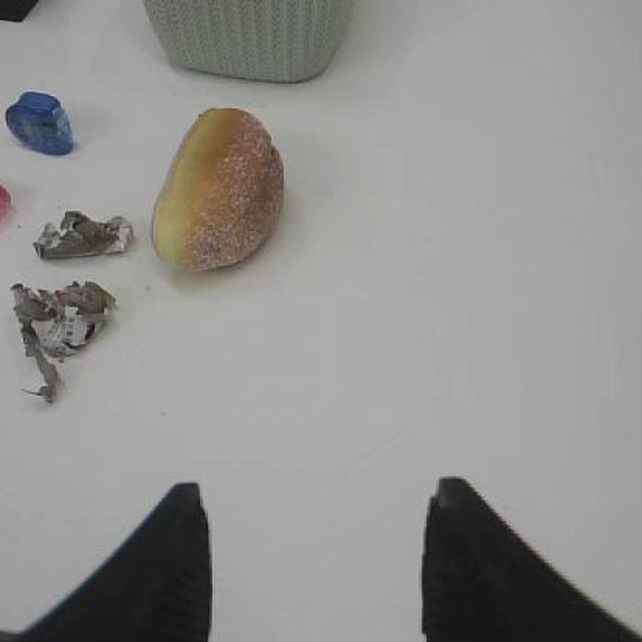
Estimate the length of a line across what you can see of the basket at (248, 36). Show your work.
Actual size ~ 12.9 cm
Edge pixels: (158, 41), (343, 41)
Apparent size = 343 - 158 = 185 px
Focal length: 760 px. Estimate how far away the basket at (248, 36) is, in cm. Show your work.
Distance = focal length * actual size / apparent size = 760 * 12.9 / 185 = 53.0 cm
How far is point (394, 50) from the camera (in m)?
0.58
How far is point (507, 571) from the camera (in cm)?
8.8
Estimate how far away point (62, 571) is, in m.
0.33
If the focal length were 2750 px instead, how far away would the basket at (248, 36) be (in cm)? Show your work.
Distance = focal length * actual size / apparent size = 2750 * 12.9 / 185 = 191.8 cm
